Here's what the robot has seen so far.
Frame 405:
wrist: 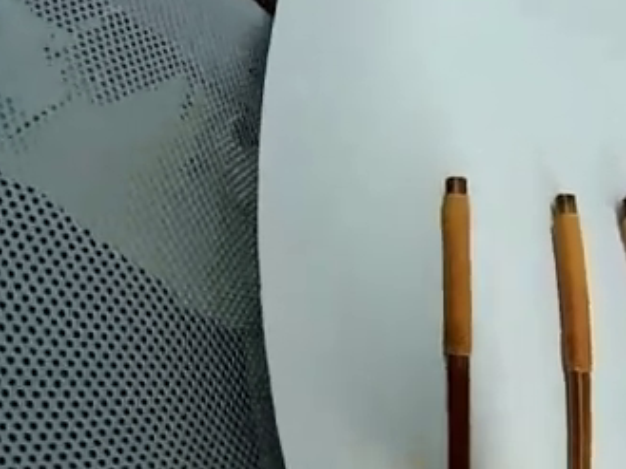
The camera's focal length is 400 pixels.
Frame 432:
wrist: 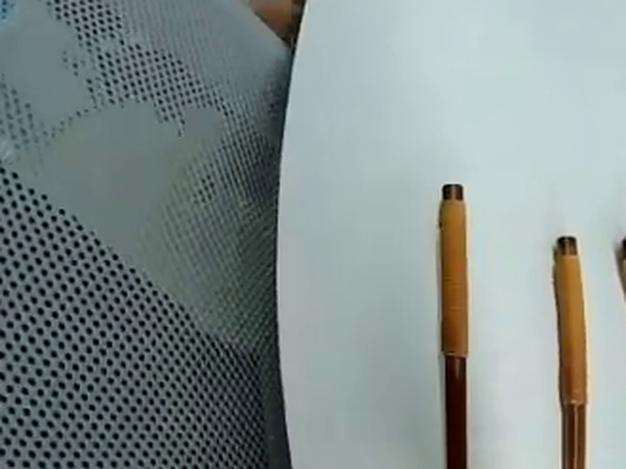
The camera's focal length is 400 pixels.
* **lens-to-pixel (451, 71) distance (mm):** 186
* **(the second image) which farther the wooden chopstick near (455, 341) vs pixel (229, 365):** pixel (229, 365)
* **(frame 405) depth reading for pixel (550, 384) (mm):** 105
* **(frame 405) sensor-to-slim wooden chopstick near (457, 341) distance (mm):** 118
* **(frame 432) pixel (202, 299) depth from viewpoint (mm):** 153
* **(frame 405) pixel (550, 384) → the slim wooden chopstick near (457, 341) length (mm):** 35
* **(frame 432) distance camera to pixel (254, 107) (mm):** 204
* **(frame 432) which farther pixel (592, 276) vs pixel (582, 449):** pixel (592, 276)
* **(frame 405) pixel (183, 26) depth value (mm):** 167
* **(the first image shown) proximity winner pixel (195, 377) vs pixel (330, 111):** pixel (195, 377)
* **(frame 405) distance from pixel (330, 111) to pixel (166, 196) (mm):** 75
